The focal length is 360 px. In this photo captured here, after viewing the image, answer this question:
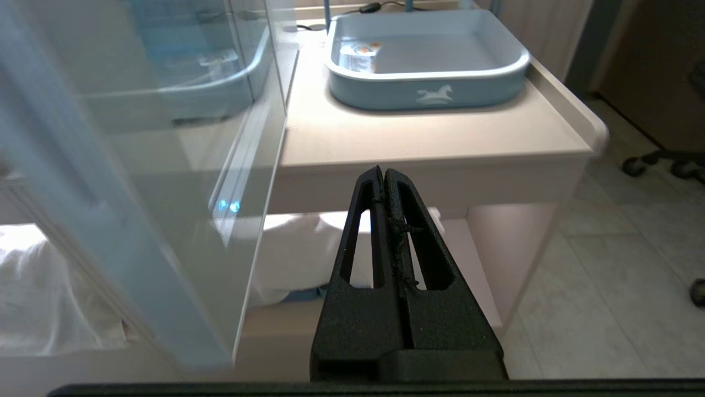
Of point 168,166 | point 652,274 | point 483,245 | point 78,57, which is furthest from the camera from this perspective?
point 652,274

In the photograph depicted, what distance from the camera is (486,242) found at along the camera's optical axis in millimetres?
901

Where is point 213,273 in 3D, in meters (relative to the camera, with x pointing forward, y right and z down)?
(0.230, -0.089, 0.047)

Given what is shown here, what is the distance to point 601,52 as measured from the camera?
2.143 metres

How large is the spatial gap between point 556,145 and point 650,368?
3.687 ft

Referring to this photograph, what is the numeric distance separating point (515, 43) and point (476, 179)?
29.4 centimetres

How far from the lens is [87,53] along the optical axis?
137 millimetres

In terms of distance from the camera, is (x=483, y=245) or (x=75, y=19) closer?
(x=75, y=19)

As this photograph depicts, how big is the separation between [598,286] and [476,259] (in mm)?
721

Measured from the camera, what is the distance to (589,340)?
47.06 inches

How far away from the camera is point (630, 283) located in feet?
4.371

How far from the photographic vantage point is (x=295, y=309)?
0.872 m

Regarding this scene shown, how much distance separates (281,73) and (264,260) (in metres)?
0.407

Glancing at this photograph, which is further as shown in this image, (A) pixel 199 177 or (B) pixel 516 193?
(B) pixel 516 193

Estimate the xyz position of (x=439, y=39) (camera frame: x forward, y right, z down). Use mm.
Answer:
(792, 195, -358)

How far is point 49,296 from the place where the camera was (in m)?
0.822

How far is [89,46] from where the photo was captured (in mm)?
138
